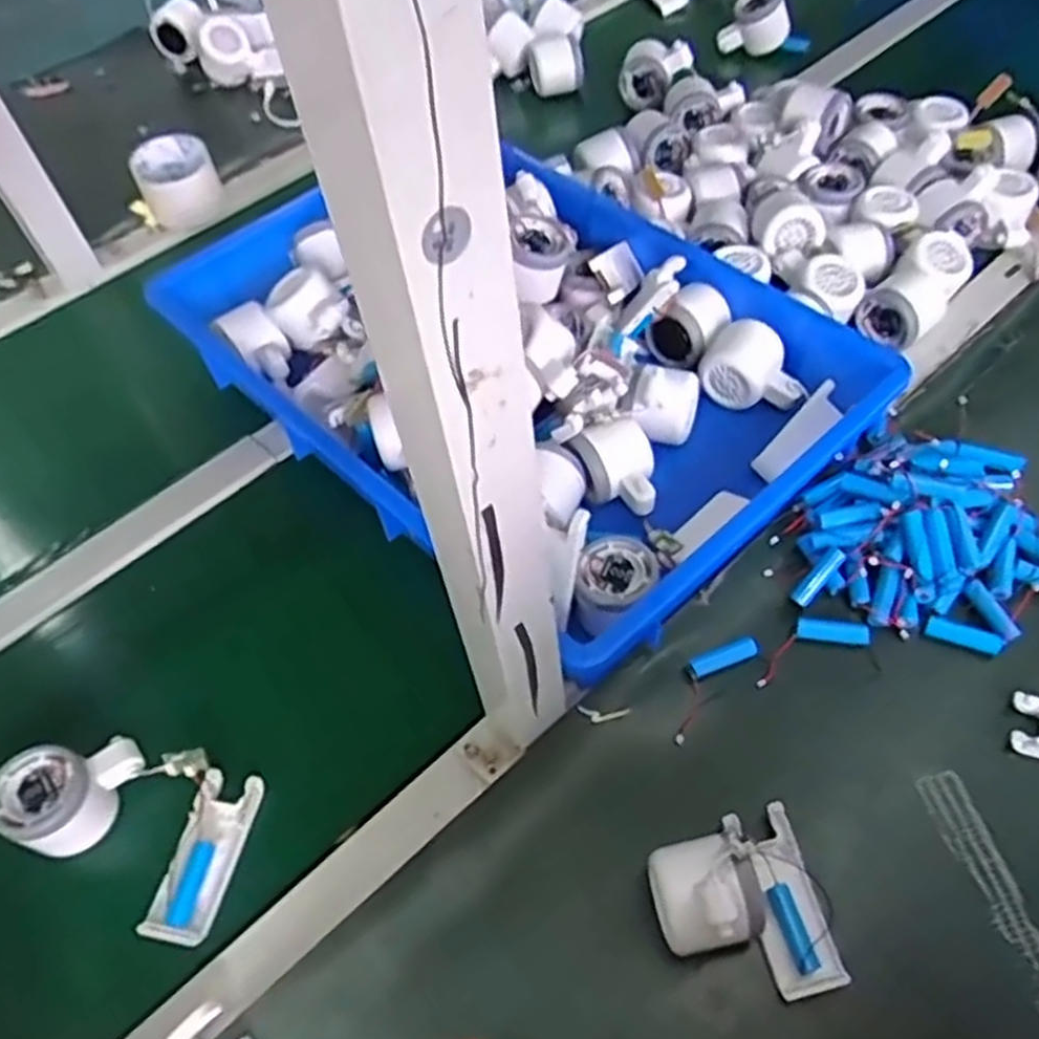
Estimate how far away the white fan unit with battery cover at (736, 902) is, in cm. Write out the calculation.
Endpoints: (728, 814), (799, 1001)
Actual size ≈ 11.0 cm
Apparent size = √((799 − 728)² + (1001 − 814)²) = 200 px
Focal length ≈ 830 px
Distance = focal length × actual size / apparent size = 830 × 11.0 / 200 = 45.6 cm
